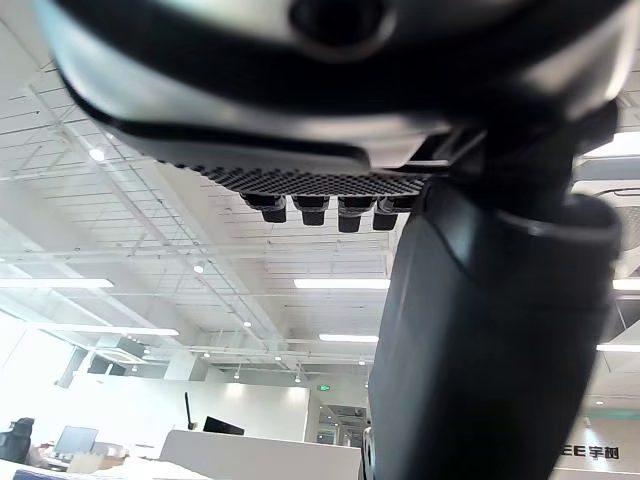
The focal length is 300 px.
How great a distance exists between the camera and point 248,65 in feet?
0.13

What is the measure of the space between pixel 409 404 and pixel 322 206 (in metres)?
0.08

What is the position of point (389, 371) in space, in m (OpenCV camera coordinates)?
(0.013, 0.026, 0.066)

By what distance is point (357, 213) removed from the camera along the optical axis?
12.1 cm

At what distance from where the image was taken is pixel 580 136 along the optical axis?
4.6cm

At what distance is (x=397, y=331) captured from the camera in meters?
0.06

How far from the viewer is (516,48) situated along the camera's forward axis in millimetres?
37

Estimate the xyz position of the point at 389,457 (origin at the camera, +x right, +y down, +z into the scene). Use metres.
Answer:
(0.012, 0.044, 0.065)

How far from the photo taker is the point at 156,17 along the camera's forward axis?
3.6 cm

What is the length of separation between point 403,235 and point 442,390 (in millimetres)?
37

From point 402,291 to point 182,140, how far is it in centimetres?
5.0

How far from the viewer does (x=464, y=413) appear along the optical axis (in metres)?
0.05

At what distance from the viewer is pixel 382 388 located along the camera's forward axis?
0.227ft

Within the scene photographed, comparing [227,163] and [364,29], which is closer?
[364,29]

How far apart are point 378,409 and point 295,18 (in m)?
0.07

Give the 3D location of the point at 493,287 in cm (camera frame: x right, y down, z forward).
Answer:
(2.4, 0.5, 4.5)

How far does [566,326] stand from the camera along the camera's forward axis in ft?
0.14

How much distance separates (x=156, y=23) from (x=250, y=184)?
0.132 feet

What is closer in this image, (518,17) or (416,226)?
(518,17)

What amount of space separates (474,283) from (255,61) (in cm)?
4.5
